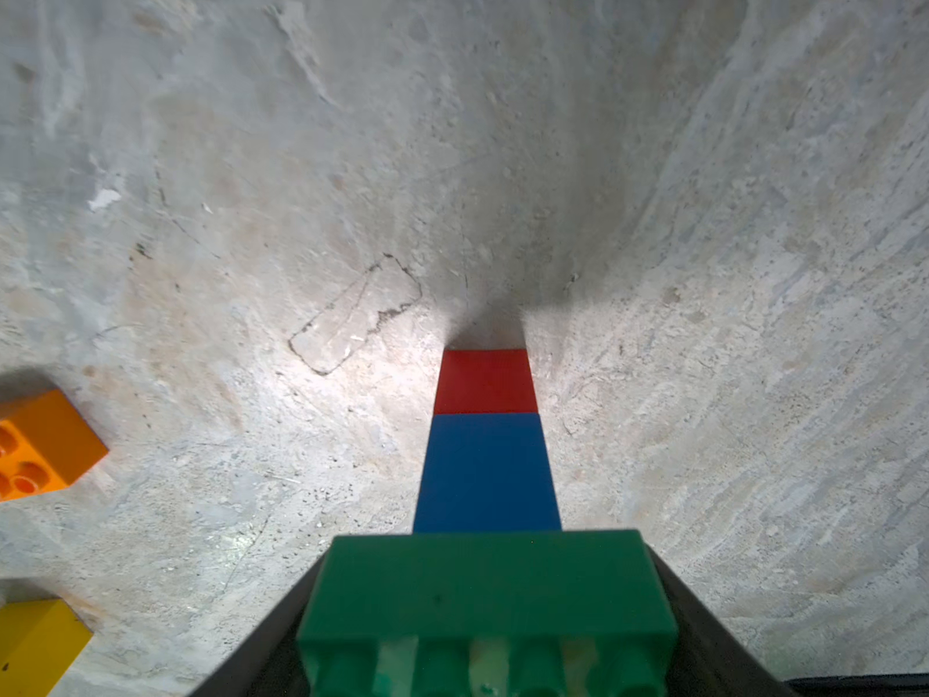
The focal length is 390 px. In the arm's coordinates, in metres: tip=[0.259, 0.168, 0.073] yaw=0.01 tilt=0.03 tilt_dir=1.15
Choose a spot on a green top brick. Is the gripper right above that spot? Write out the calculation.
Green top brick: pixel (486, 590)
Going straight down, the gripper lands at: (484, 398)
Gap right in the picture ~ -0.001 m
Gap up in the picture ~ 0.021 m, after correcting for the viewing angle (in raw pixels, the point is below the landing spot)
Picture right, in the arm's axes = (cos(yaw), sin(yaw)) = (cos(0.01), sin(0.01)) = (1.000, 0.010)
Picture up, in the arm's axes = (-sin(yaw), cos(yaw)) = (-0.010, 1.000)
Move = gap right * picture right + gap up * picture up = -0.001 * (1.000, 0.010) + 0.021 * (-0.010, 1.000) = (-0.001, 0.021) m
Goal = tip + move = (0.259, 0.168) + (-0.001, 0.021) = (0.258, 0.189) m
Distance to move = sqrt((-0.001)**2 + 0.021**2) = 0.021 m
Lined up (within 0.02 m)? 0.021 >= 0.02, so no
